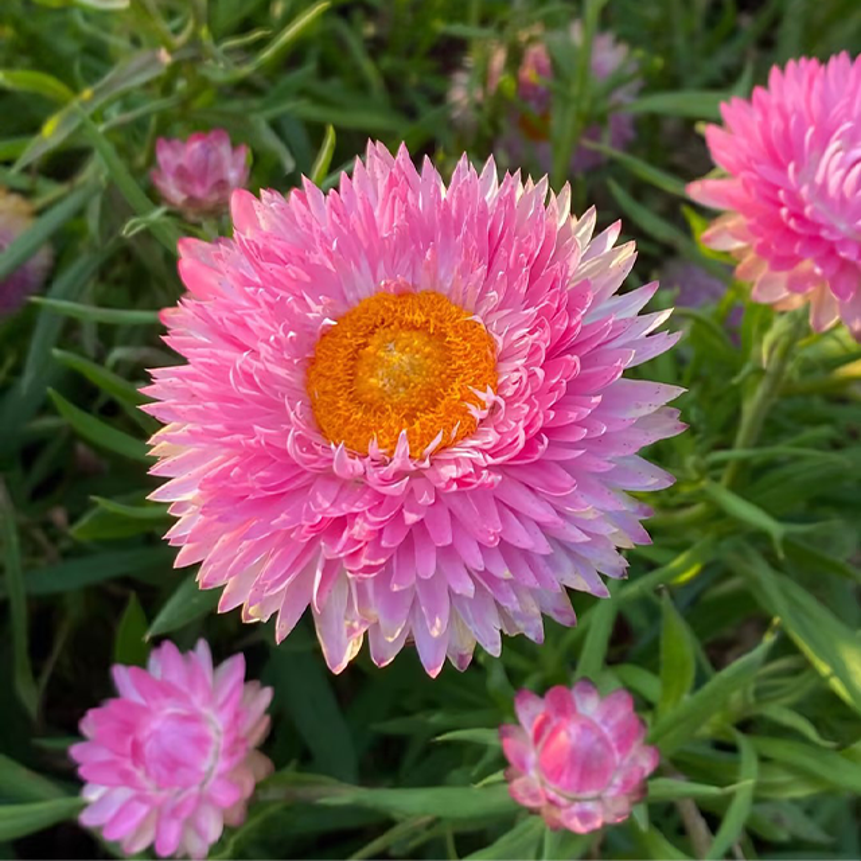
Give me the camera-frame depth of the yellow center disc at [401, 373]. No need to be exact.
About 16 centimeters
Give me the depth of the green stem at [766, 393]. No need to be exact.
About 18 centimeters
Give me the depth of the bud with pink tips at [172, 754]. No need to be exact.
About 15 centimeters
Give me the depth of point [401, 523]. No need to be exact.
About 14 centimeters
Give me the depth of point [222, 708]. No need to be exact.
About 16 centimeters
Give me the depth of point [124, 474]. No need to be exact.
About 21 centimeters
